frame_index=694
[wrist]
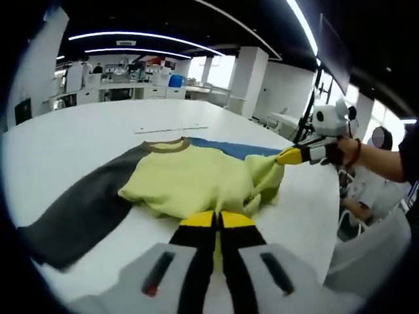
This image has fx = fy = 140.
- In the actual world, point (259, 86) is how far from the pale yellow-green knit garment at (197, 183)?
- 501 cm
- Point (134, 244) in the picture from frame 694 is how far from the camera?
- 12 cm
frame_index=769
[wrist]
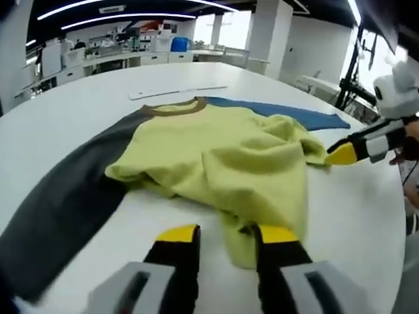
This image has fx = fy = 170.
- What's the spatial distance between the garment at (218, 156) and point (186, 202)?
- 5 cm
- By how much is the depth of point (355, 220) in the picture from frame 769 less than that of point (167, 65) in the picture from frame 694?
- 415 cm
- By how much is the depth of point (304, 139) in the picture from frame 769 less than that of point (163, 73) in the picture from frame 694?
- 184 cm
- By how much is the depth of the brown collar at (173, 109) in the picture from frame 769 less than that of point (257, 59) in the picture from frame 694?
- 334 cm
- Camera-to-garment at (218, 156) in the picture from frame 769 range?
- 14 cm
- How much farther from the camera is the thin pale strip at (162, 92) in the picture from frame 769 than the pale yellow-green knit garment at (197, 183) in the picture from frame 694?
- 15 cm
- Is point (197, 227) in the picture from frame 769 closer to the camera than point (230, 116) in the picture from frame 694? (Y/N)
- Y
